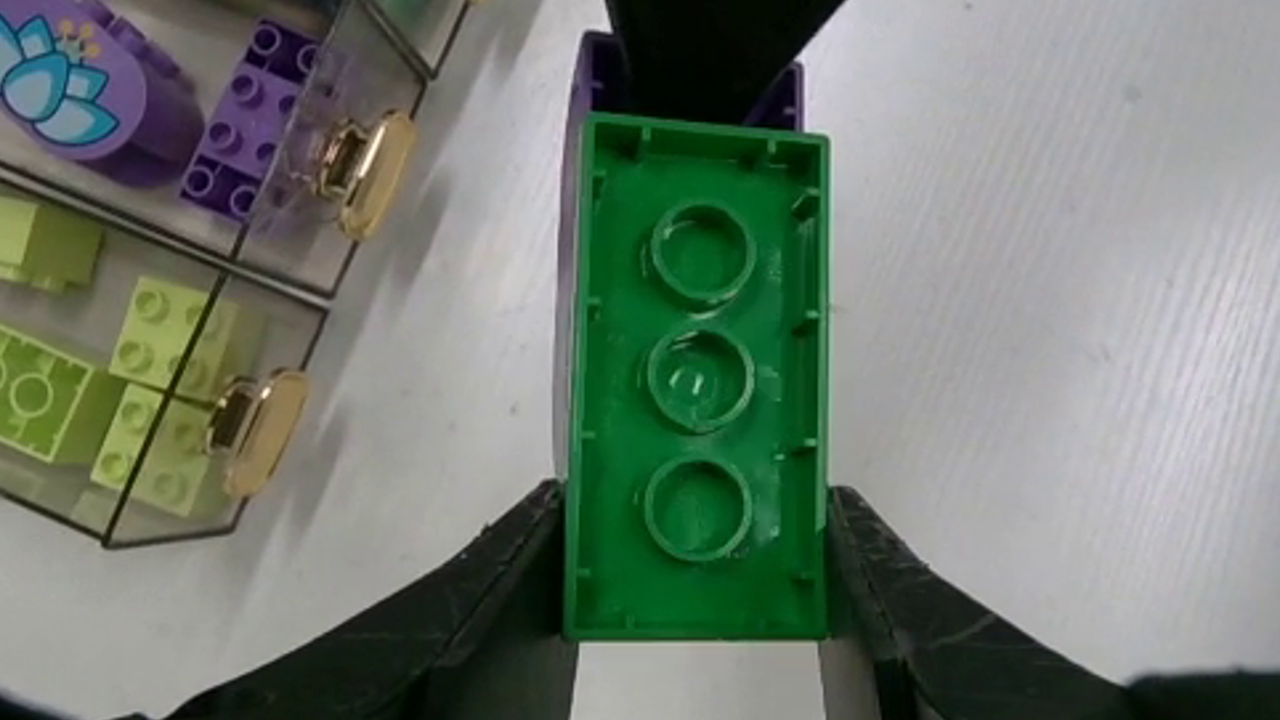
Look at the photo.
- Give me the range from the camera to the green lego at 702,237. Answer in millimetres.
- 131 millimetres
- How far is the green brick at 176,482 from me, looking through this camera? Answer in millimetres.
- 283 millimetres
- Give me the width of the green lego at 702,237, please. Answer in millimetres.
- 31 millimetres
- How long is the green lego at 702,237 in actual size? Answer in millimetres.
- 62 millimetres
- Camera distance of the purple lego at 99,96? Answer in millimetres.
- 306 millimetres
